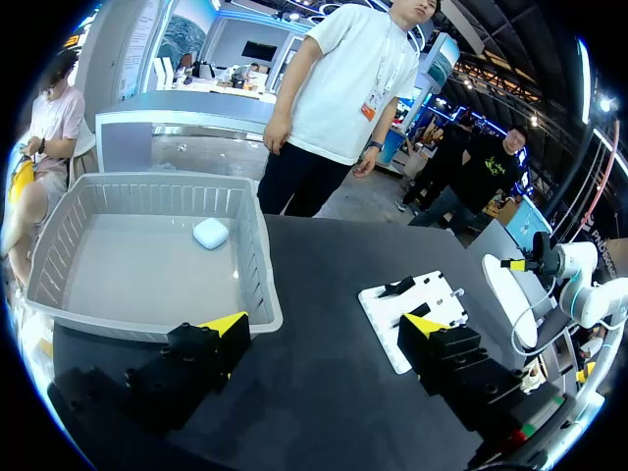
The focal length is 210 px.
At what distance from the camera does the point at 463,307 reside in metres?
0.435

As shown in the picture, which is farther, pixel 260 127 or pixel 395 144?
pixel 395 144

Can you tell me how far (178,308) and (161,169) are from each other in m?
1.779

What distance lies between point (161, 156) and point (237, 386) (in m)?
2.166

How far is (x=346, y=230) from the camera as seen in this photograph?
45.0 cm

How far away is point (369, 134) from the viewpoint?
2.056ft

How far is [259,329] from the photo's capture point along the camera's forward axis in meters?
0.158

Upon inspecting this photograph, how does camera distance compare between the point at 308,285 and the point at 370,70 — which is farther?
the point at 370,70

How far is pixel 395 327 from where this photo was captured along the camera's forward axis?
0.303 meters

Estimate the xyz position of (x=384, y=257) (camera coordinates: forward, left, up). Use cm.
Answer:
(43.6, -13.2, -3.8)

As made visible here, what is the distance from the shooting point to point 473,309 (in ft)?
1.472

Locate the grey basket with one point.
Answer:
(147, 313)

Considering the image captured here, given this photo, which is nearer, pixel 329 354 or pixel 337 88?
pixel 329 354

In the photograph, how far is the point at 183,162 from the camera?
4.973ft

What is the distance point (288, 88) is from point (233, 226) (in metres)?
0.421

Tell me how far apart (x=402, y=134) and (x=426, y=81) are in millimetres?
1166

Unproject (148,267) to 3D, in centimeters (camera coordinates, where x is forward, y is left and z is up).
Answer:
(20.1, 23.4, -3.6)

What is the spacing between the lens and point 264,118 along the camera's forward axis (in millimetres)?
854
